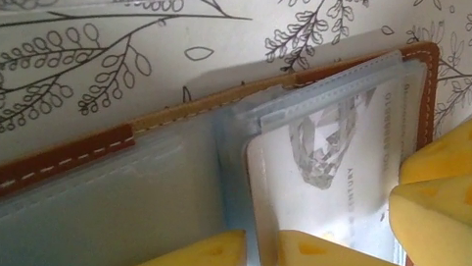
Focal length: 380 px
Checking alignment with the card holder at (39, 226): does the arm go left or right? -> left
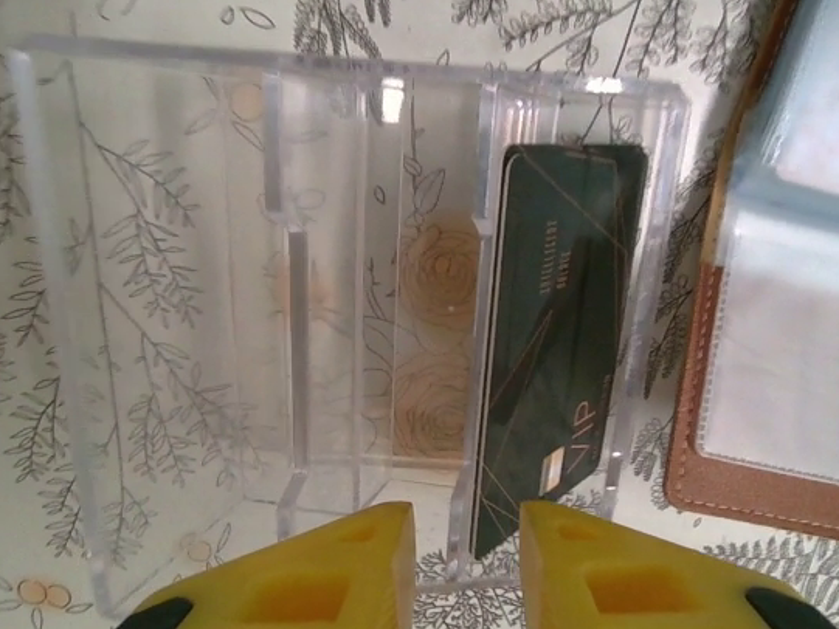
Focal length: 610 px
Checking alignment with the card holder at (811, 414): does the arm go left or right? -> right
